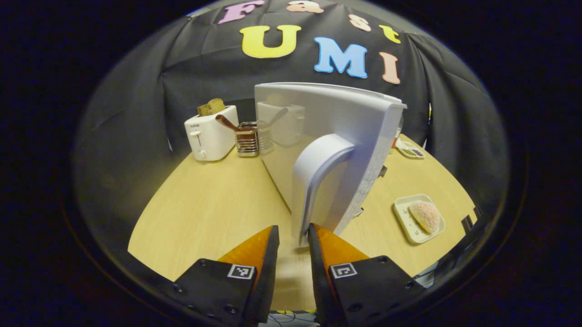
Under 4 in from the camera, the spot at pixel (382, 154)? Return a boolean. True
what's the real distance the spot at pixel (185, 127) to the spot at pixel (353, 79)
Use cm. roughly 94.7 cm
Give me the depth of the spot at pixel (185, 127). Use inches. 14.7 in, roughly.
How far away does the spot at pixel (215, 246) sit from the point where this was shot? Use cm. That's 20.9 cm.
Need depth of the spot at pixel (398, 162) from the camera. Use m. Close to 0.472 m.
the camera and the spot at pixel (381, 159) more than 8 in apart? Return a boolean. False
